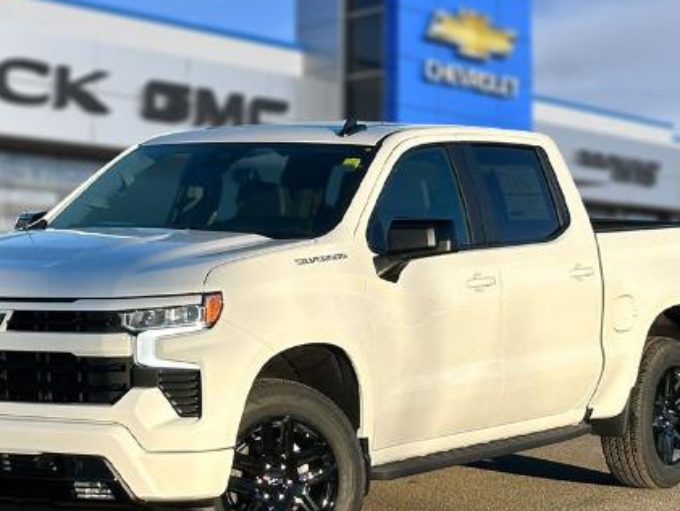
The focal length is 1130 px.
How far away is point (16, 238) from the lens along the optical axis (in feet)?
16.4

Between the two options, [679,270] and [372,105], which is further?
[372,105]

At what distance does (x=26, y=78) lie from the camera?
21.6 meters

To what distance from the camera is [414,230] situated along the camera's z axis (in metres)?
5.01

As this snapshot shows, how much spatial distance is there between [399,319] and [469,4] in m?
26.0

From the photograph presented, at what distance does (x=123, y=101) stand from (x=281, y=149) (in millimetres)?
18149

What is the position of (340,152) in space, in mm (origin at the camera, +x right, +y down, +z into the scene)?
(0, -512, 5615)

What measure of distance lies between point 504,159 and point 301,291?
2044mm

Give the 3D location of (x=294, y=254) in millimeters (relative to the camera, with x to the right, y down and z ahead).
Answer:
(-188, -3, 4679)

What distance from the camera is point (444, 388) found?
5.30 meters

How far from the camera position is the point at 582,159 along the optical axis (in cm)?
3523

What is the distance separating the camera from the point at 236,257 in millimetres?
4472

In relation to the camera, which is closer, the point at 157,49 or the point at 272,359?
the point at 272,359

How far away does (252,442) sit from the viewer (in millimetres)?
4556

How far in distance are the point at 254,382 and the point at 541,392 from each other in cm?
194

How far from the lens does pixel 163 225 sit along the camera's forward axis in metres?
5.35

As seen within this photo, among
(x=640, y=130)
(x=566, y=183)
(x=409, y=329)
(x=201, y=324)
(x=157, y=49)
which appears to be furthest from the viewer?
(x=640, y=130)

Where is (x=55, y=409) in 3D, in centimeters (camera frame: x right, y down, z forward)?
(-105, 57, 415)

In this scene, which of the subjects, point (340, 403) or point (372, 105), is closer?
point (340, 403)

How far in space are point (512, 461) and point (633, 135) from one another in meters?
33.6

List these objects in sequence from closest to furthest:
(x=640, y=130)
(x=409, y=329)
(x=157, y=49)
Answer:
1. (x=409, y=329)
2. (x=157, y=49)
3. (x=640, y=130)

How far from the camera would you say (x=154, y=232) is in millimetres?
5086

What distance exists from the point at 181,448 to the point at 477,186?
2411mm
